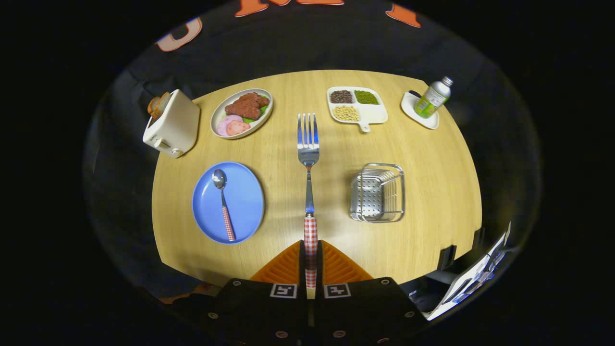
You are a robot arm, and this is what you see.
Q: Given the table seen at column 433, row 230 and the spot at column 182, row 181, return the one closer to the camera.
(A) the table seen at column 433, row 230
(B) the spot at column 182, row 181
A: A
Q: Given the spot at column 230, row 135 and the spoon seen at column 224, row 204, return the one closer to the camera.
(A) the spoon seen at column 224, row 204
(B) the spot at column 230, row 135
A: A
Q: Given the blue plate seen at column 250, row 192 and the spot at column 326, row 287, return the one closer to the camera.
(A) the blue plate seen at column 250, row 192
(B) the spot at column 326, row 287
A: B
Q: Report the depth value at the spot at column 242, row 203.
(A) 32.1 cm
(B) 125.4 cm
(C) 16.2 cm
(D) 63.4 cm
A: A
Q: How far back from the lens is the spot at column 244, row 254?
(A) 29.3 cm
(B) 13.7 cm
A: A
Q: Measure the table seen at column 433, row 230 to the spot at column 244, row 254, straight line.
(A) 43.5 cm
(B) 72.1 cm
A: A
